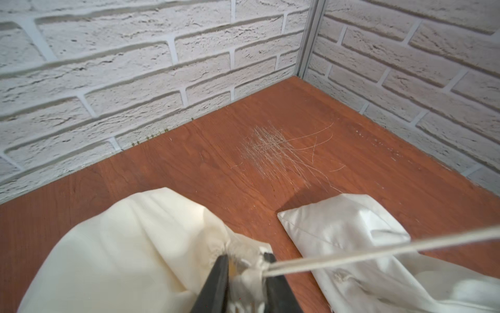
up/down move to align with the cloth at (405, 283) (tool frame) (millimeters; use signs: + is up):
-79
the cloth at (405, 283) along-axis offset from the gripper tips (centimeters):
3.5
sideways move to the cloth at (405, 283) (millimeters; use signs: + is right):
+148
